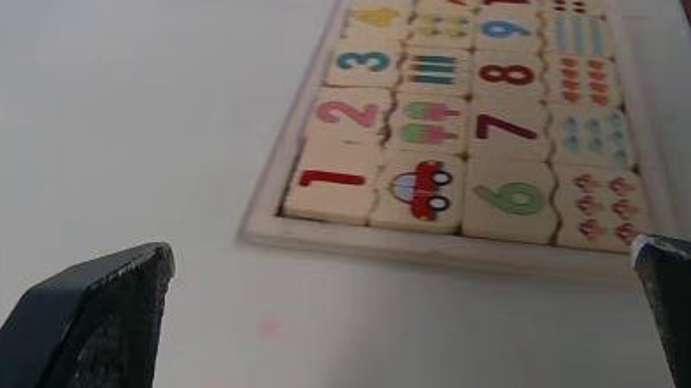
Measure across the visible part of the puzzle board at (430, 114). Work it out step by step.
Actual size ≈ 13.4 cm
Opposite edges: (296, 102), (652, 135)
Apparent size = √((652 - 296)² + (135 - 102)²) = 358 px
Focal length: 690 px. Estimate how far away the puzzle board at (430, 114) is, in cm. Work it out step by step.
Distance from the camera = focal length × actual size / apparent size = 690 × 13.4 / 358 = 25.8 cm
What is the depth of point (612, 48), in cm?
29.6
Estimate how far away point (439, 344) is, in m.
0.186
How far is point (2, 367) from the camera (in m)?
0.062
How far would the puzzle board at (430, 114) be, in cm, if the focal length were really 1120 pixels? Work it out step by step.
Distance from the camera = focal length × actual size / apparent size = 1120 × 13.4 / 358 = 41.9 cm
